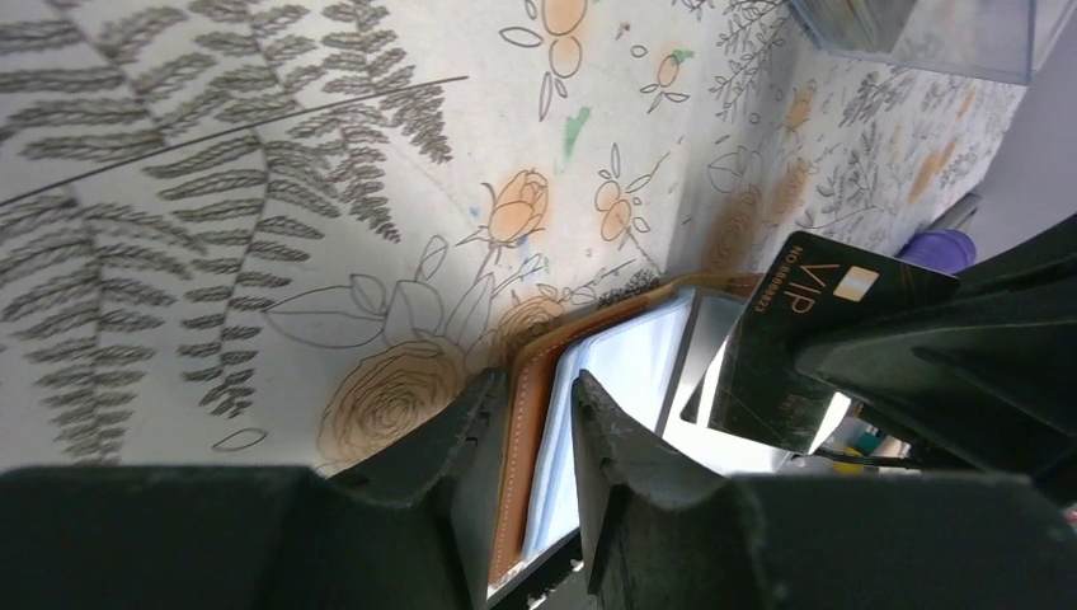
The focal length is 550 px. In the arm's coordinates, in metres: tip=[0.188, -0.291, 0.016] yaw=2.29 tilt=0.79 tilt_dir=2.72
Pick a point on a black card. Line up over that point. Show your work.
Black card: pixel (832, 285)
Where the gripper would land: (523, 372)
Offset right in the image ≈ 0.088 m
Offset up in the image ≈ 0.013 m
Image right, in the arm's axes = (cos(yaw), sin(yaw)) = (cos(2.29), sin(2.29)) = (-0.659, 0.752)
Image up, in the arm's axes = (-sin(yaw), cos(yaw)) = (-0.752, -0.659)
Move = offset right × image right + offset up × image up = 0.088 × (-0.659, 0.752) + 0.013 × (-0.752, -0.659) = (-0.068, 0.058) m
Target = tip + move = (0.188, -0.291) + (-0.068, 0.058) = (0.120, -0.233) m
Distance to move = √((-0.068)² + 0.058²) = 0.089 m
Lined up to begin with (within 0.02 m)? 0.089 ≥ 0.02, so no
